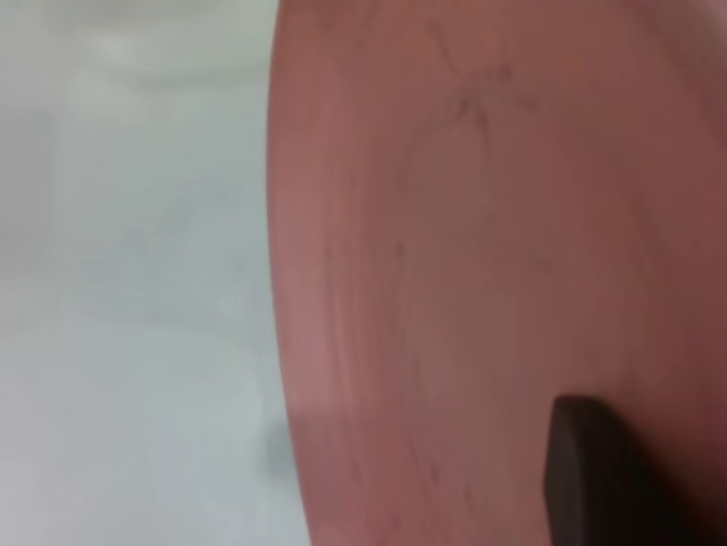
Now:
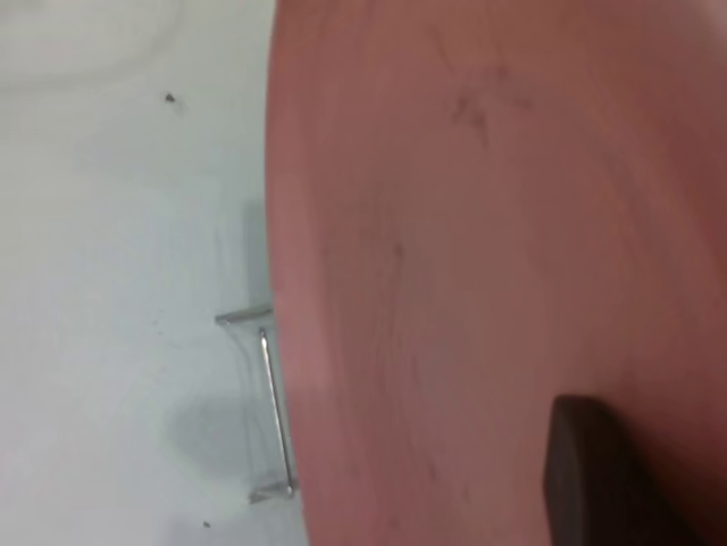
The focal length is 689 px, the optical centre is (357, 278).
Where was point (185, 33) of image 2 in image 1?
out of view
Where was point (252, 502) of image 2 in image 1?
hidden
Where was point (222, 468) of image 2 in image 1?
hidden
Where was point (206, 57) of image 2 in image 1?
out of view
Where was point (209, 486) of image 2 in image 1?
hidden
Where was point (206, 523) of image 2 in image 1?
hidden
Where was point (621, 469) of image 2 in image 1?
on the gripper
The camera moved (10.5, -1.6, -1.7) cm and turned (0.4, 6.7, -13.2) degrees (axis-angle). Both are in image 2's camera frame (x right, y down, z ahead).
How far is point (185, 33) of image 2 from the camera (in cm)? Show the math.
Match in image 1: out of view, so can't triangulate
Depth ≈ 37.6 cm
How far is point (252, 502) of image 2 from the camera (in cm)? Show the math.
Match in image 1: hidden, so can't triangulate
Depth ≈ 34.0 cm
